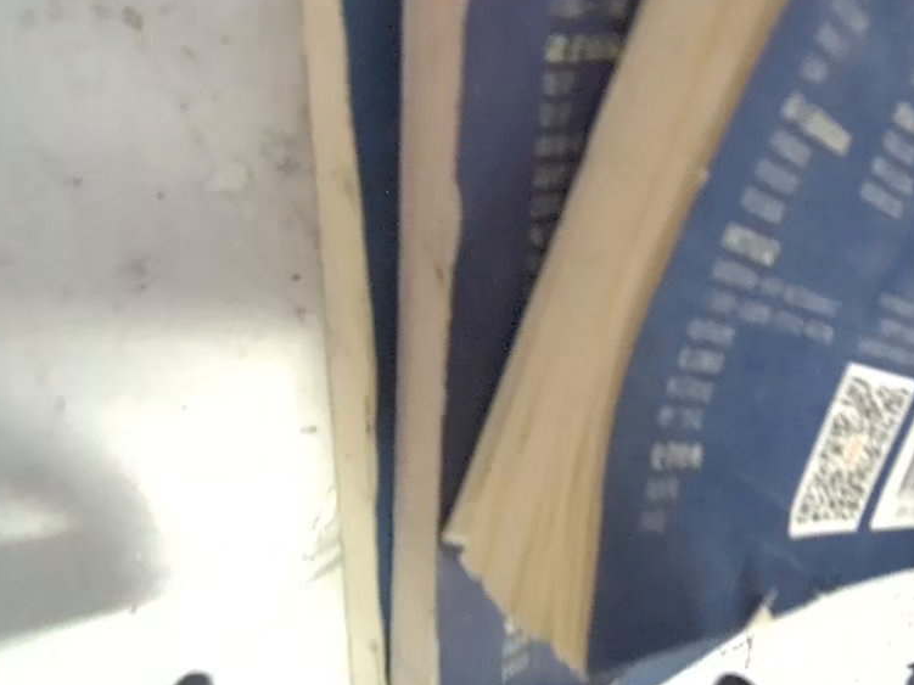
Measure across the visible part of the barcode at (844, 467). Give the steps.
Actual size ≈ 2.8 cm
Edges: (817, 534), (884, 371)
Size in pixels = sqrt((884 - 817)^2 + (534 - 371)^2) = 176 px
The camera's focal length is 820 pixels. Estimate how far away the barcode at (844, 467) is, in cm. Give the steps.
Depth = focal length * actual size / size in pixels = 820 * 2.8 / 176 = 13.0 cm
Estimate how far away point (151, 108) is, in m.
0.09
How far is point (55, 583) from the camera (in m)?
0.10
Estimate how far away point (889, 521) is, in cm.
15.6
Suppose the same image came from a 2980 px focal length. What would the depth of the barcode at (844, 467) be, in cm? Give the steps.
Depth = focal length * actual size / size in pixels = 2980 * 2.8 / 176 = 47.4 cm
